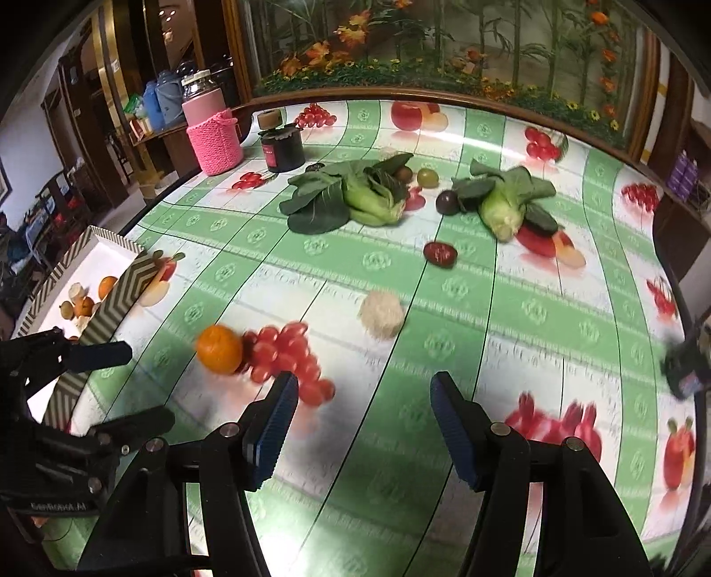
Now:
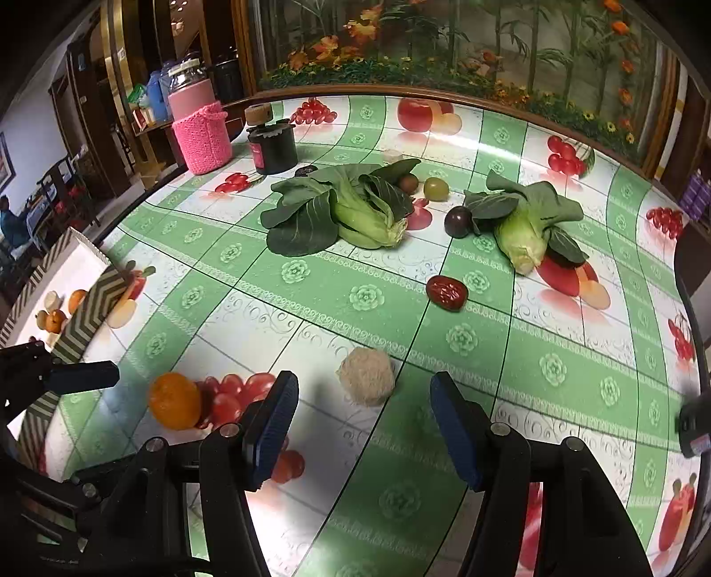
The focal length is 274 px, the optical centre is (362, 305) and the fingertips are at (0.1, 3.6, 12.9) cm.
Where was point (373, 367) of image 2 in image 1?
[387, 304]
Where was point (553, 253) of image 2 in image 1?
[529, 224]
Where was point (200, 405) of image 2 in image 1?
[242, 351]
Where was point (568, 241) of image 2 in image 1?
[542, 213]
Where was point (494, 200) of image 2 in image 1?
[476, 182]
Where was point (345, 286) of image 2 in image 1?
[358, 254]
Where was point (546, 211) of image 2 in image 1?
[521, 188]
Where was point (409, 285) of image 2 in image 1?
[410, 250]
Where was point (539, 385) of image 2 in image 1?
[523, 323]
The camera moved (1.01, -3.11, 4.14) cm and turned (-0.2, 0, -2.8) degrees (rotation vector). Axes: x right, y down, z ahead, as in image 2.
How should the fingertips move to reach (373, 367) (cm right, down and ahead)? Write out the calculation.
In image 1: (387, 304)
Lens distortion: small
Without the rotation = (387, 304) rotated by (0.2, 0, 2.8) degrees = (387, 304)
Shift in y = 304 - 367 = -63 px
Pixels from centre = 304 - 305 = -1 px
Depth = (focal length * move down - pixels from centre * move ahead) / shift = (274 * (-3.11) - (-1) * 4.14) / (-63) = (-852.14 - (-4.14)) / (-63) = -848 / (-63) = 13.5 cm
Right of the camera = (x - centre x) * depth / focal length = (373 - 362) * 13.5 / 274 = 0.5 cm
Down from the camera = (y - centre y) * depth / focal length = (367 - 305) * 13.5 / 274 = 3.1 cm
Offset = (right, down, depth) - fingertips = (0.5, 3.1, 13.5) - (0.1, 3.6, 12.9) = (0.4, -0.5, 0.6) cm
Would closing now pinch that exact spot? maybe
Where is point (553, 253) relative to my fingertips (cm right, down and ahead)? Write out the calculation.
In image 1: (529, 224)
Lens distortion: too large to triangulate
Depth: about 19.9 cm
Right of the camera: about 17.0 cm
Down from the camera: about -4.6 cm
Offset = (right, down, depth) - fingertips = (17.0, -4.6, 19.9) - (0.1, 3.6, 12.9) = (16.9, -8.2, 7.0) cm
Would closing now pinch that exact spot? no
